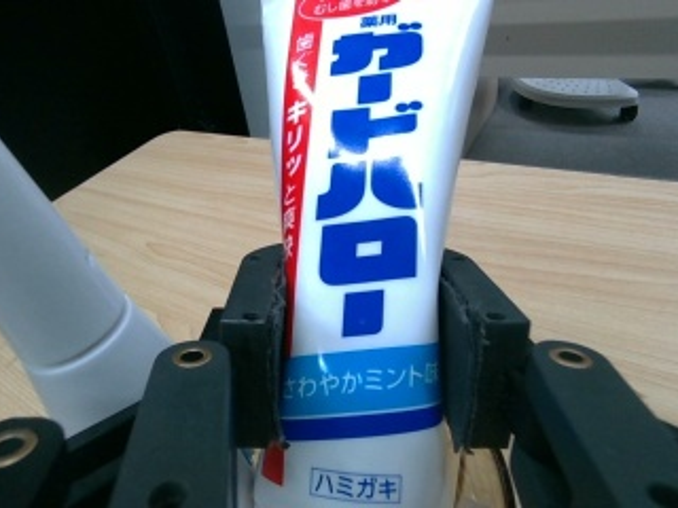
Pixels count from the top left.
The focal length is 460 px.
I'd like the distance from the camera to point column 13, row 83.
Roughly 1.013 meters
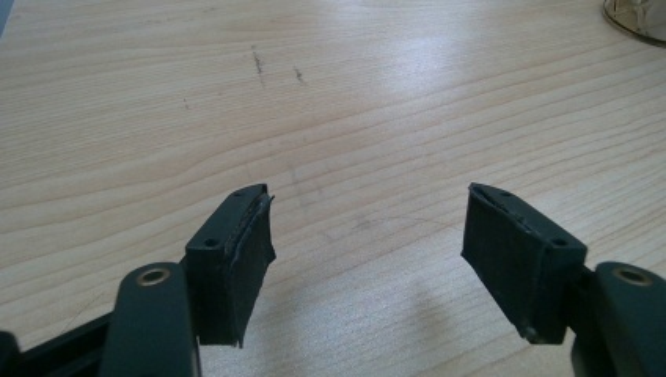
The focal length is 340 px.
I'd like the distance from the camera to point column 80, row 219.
Roughly 0.143 meters
